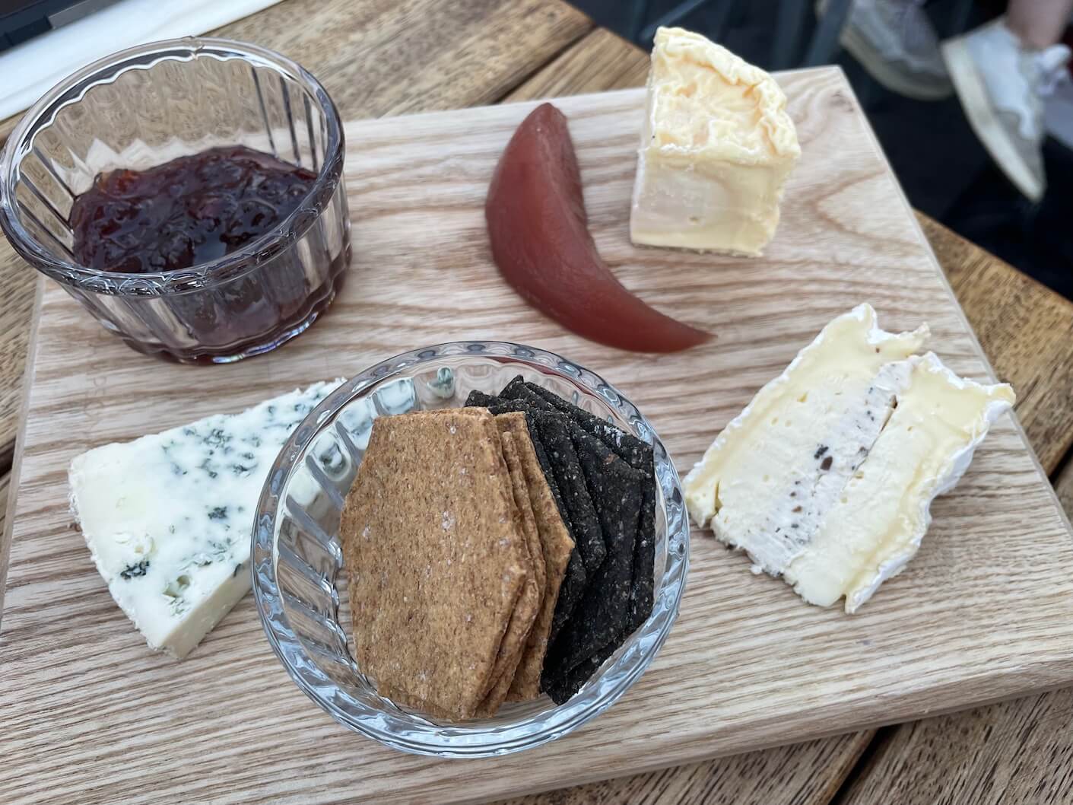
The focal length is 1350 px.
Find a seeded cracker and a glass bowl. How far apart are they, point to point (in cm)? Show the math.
Seeded cracker: pixel (431, 558), depth ≈ 28.9 cm
Glass bowl: pixel (316, 548), depth ≈ 32.3 cm
Offset in the image plane ≈ 3.0 cm
Depth offset = 32.3 - 28.9 = 3.4 cm
Distance = √(offset in the image plane² + depth offset²) = √(3.0² + 3.4²) = 4.5 cm
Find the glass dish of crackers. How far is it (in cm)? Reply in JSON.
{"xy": [471, 551], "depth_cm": 28.0}
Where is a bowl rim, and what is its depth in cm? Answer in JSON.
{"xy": [466, 734], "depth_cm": 28.2}
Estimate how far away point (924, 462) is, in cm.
32.5
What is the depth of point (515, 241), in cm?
36.7
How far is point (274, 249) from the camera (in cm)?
33.0
